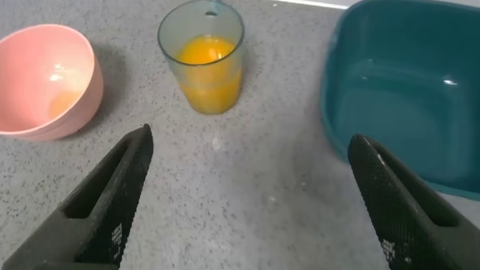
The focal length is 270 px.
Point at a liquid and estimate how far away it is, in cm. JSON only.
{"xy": [65, 98], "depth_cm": 36.2}
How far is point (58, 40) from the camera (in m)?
0.333
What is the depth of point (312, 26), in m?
0.390
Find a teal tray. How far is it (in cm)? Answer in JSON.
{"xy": [407, 89], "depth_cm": 34.0}
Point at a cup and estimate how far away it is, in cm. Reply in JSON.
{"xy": [206, 19], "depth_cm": 29.4}
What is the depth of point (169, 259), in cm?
28.8
